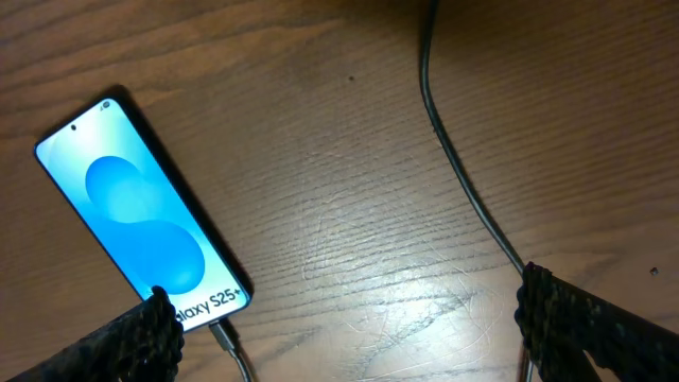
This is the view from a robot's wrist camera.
> I need to center on the phone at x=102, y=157. Shift left or right?
left
> What forward advance puts the fingertips level with the phone, in millimetres?
~125mm
> If I want the jaws centered on the phone vertically in the wrist view, how far up or down do I go, in millimetres?
up 2mm
